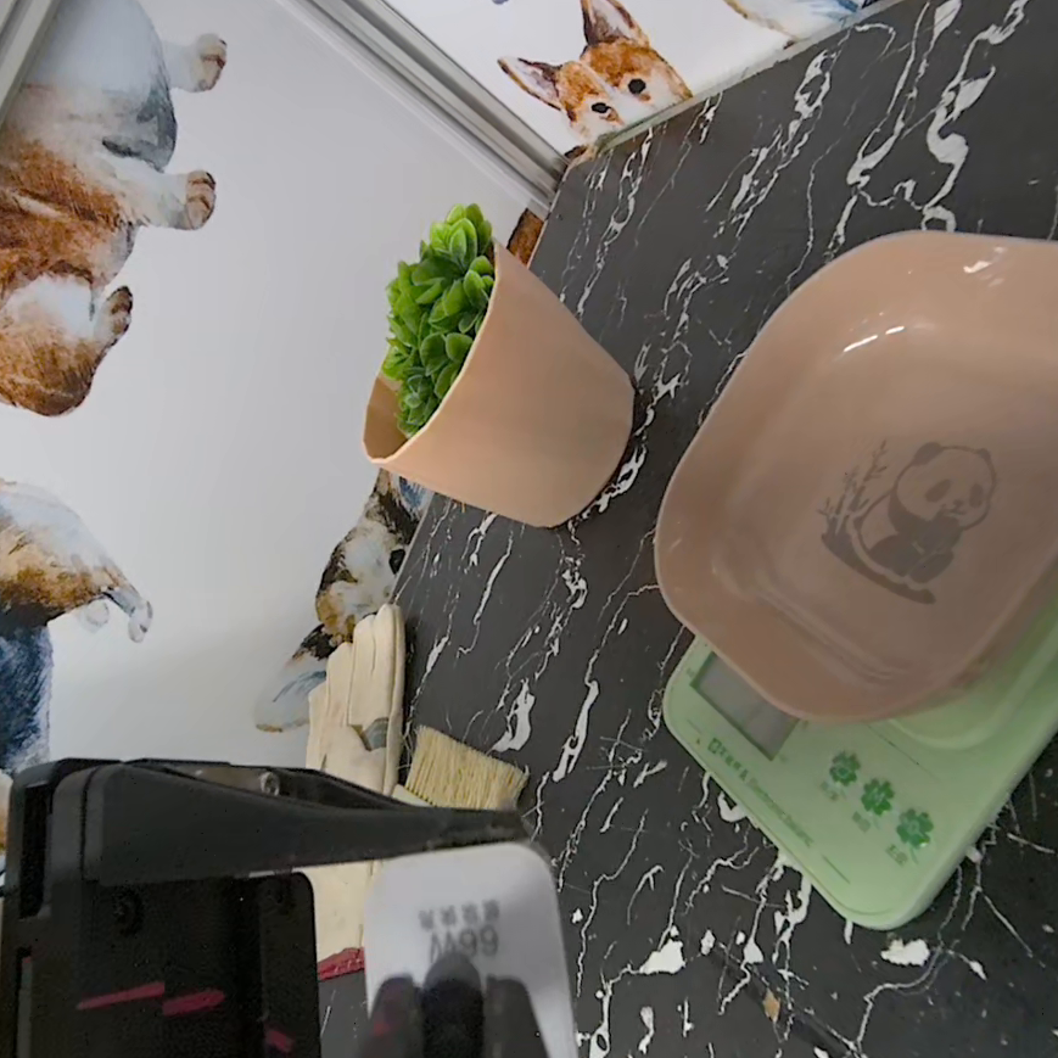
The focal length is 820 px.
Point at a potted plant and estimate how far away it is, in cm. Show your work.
Pixel: (496, 414)
Endpoints: (388, 293), (580, 508)
Size in pixels = sqrt((580 - 388)^2 + (508 - 293)^2) = 288 px
Physical size ≈ 16.2 cm
Distance = focal length * physical size / size in pixels = 820 * 16.2 / 288 = 46.1 cm
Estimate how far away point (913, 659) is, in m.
0.252
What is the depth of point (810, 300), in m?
0.306
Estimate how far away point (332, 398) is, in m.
0.725
